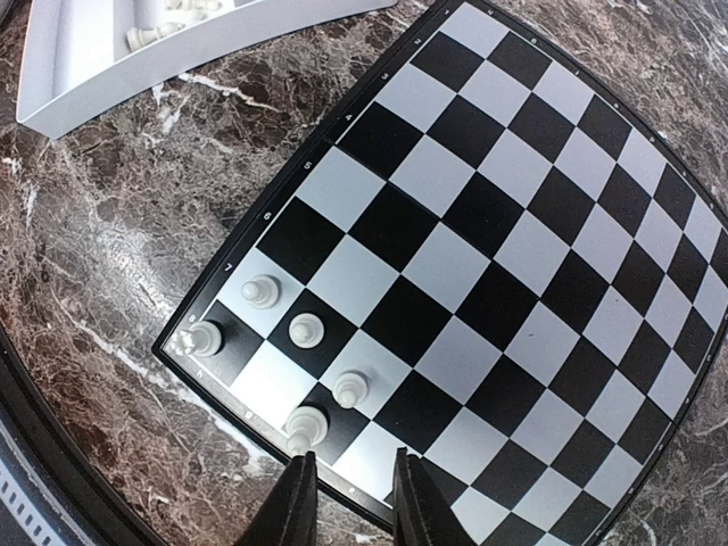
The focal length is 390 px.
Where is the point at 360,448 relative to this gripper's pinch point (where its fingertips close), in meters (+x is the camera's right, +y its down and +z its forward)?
(0.003, 0.032, 0.081)

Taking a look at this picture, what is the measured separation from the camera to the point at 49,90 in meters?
0.21

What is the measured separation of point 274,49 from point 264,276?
0.468 feet

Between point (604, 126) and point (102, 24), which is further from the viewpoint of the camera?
point (102, 24)

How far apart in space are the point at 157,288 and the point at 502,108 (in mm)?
213

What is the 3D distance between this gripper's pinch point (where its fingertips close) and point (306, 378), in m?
0.09

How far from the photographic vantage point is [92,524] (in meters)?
0.19

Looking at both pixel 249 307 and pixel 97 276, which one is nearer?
pixel 249 307

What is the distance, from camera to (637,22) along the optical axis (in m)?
0.21

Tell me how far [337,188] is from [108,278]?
146mm

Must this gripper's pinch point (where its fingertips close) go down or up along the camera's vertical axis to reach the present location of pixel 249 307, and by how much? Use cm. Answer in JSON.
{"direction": "up", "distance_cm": 3.6}

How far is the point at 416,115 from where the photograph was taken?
18.6cm

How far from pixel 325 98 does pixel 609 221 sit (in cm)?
17.1

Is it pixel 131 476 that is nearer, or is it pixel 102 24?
pixel 131 476

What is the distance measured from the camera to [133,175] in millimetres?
206

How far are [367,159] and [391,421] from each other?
12.6 cm

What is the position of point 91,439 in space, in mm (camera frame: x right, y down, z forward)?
(-167, 105, 194)

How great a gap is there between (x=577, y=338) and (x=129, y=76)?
0.29 m

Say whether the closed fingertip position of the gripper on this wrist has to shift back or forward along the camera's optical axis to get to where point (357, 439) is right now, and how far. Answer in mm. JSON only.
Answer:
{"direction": "forward", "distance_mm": 81}

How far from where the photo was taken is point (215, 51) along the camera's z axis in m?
0.20

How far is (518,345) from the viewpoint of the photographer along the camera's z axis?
0.577 ft

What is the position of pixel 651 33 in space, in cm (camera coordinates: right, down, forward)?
(23.6, -19.0, 20.5)

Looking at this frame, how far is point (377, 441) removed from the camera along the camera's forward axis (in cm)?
17.4

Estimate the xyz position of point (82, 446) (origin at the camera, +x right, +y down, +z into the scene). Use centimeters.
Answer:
(-17.6, 11.2, 19.4)

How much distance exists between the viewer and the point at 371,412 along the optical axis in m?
0.17
